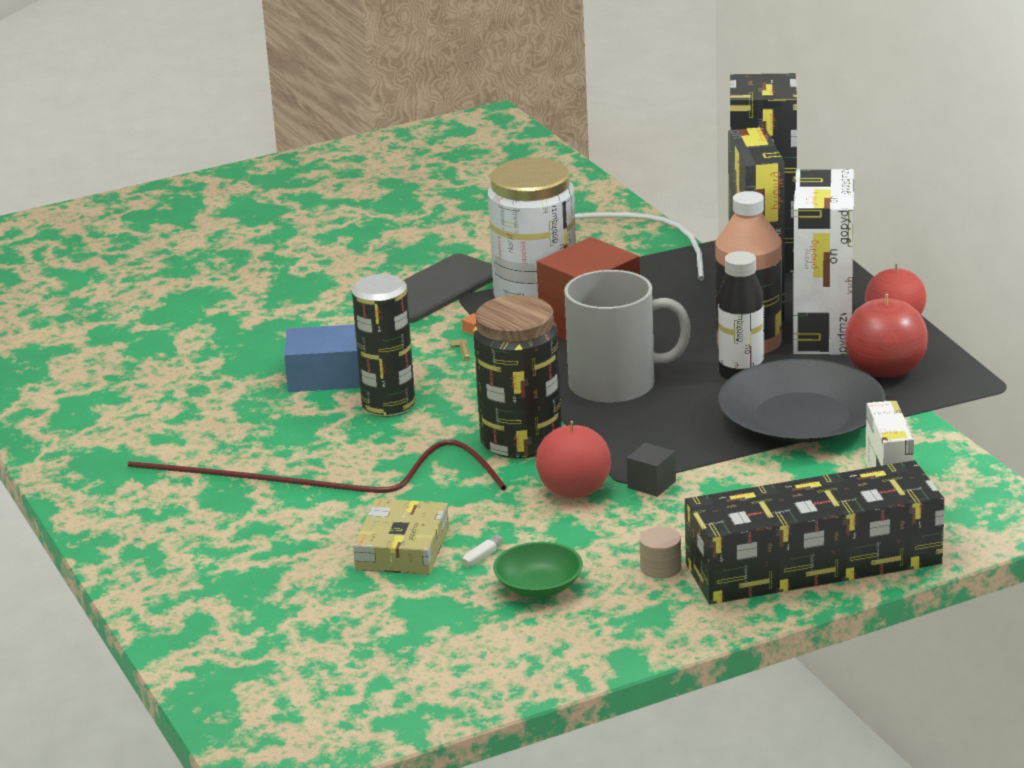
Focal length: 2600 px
Q: For a two-finger grasp, how wide is the box at (x=813, y=531)?
A: 0.09 m.
Q: What's the minimum gripper opening that fits around the jar at (x=516, y=374)?
A: 0.08 m.
Q: Estimate the real-world distance between the jar at (x=516, y=374) and the bowl at (x=538, y=568).
A: 0.22 m.
Q: wondering how long the jar at (x=516, y=374) is
A: 0.15 m.
